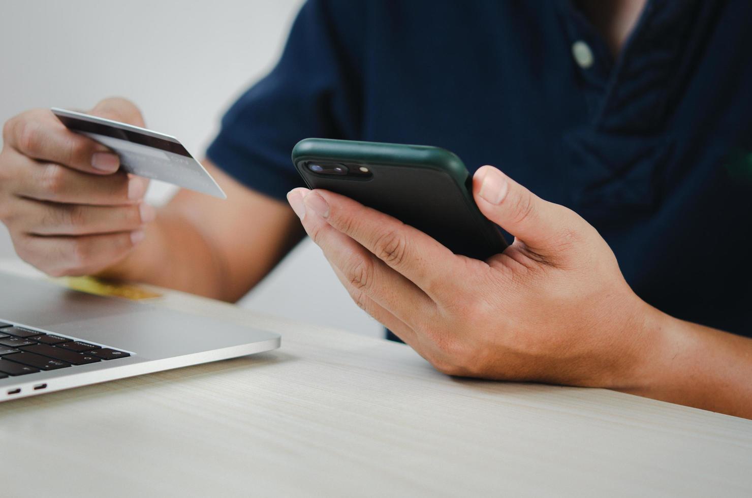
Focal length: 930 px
Operator: How far away does the dual rear camera at (340,169) sit from the point where this was shot (m)? Leave out the unit.
Robot: 0.369
Operator: How long is it, the dual rear camera at (340,169) (m)? Leave out the unit.
Robot: 0.026
Operator: Along whichever side is longest, how long is the silver credit card at (144,151) (m)? Leave out the unit.
Robot: 0.094
